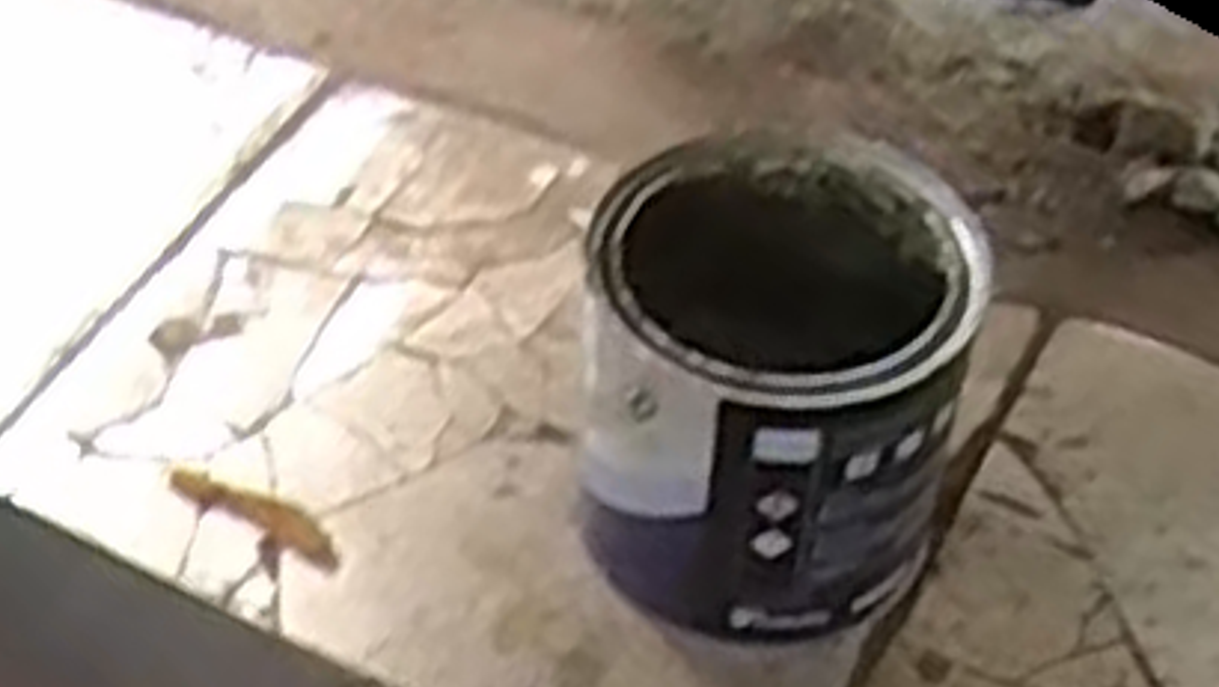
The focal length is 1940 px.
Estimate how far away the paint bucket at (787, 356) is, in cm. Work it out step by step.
Edge pixels: (784, 131), (784, 643)
True size ≈ 21.0 cm
Size in the image = 643 − 131 = 512 px
Distance from the camera = focal length × true size ÷ size in the image = 1940 × 21.0 ÷ 512 = 79.6 cm
